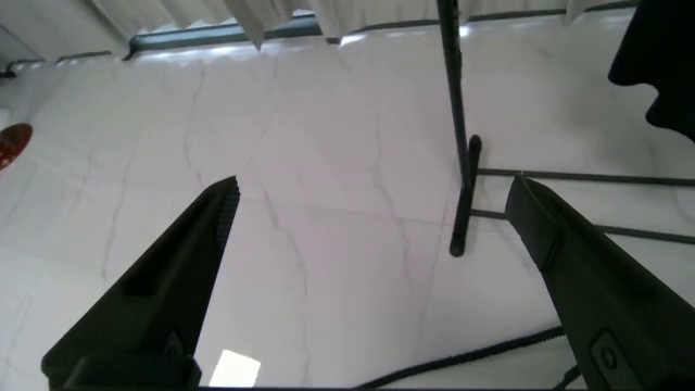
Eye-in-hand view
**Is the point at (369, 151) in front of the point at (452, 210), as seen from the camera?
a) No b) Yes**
a

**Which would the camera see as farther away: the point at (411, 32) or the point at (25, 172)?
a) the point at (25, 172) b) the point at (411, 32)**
a

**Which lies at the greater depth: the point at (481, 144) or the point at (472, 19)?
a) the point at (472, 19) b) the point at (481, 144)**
a

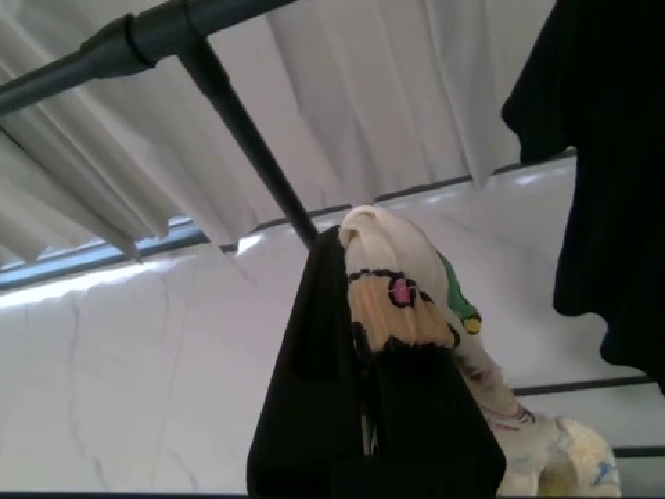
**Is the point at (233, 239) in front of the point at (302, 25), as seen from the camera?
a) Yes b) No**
b

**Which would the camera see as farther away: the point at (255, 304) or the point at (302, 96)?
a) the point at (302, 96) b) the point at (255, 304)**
b

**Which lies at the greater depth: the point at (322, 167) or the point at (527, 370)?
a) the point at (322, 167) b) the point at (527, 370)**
a

